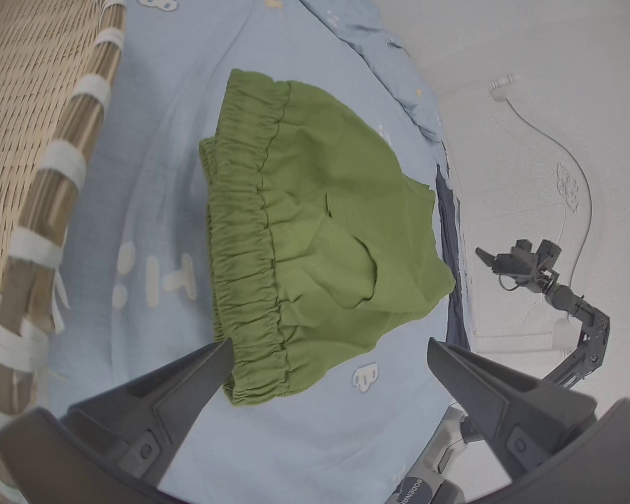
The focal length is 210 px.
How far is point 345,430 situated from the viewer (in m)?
0.185

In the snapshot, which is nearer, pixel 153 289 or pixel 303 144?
pixel 153 289

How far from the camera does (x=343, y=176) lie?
15.5cm

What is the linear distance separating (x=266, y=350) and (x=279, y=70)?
26.9 centimetres

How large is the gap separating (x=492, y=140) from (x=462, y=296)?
2.615ft

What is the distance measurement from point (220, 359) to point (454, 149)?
50.75 inches

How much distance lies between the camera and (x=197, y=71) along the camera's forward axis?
0.124 metres

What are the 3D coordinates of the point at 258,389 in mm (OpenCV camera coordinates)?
(-31, 74, 101)

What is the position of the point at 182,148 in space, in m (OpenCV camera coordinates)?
(-0.088, -0.066, 0.118)

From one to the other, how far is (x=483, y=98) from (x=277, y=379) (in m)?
1.476

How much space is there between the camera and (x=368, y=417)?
0.707 ft

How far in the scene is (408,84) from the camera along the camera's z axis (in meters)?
0.485

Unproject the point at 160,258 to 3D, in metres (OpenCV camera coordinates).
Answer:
(-0.085, 0.005, 0.103)

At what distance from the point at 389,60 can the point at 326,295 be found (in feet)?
2.070

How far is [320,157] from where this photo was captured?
13.6 centimetres

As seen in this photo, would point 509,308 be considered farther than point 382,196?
Yes

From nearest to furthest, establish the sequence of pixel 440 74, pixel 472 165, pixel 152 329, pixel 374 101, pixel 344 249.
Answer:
1. pixel 152 329
2. pixel 344 249
3. pixel 374 101
4. pixel 472 165
5. pixel 440 74

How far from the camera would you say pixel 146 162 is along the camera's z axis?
0.330 feet

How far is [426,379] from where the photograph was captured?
1.183 ft

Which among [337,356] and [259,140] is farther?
[337,356]

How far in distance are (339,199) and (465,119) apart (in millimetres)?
1266

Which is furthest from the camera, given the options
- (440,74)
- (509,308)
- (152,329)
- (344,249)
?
(440,74)

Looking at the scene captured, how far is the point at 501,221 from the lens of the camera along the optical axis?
738 millimetres
